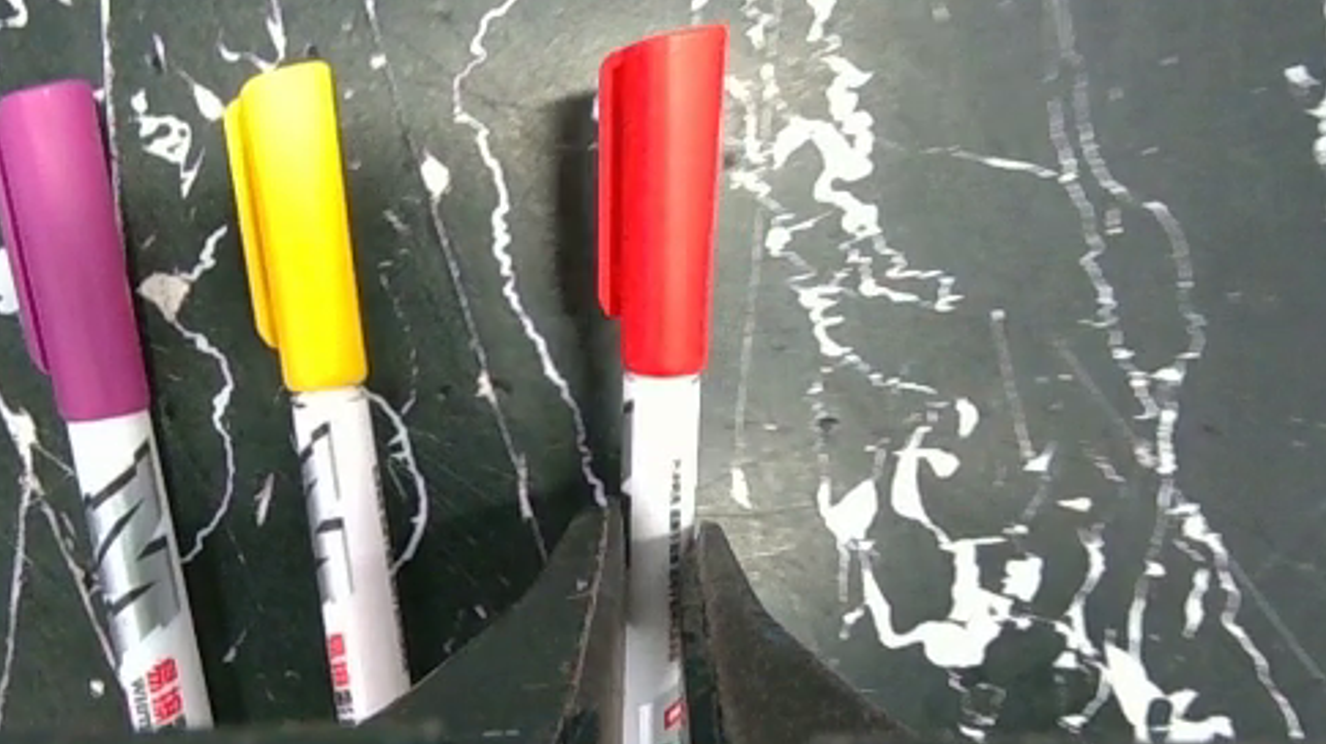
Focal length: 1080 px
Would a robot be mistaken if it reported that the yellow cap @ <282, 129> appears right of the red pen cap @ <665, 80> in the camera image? Yes
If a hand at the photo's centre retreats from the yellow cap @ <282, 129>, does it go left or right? Right
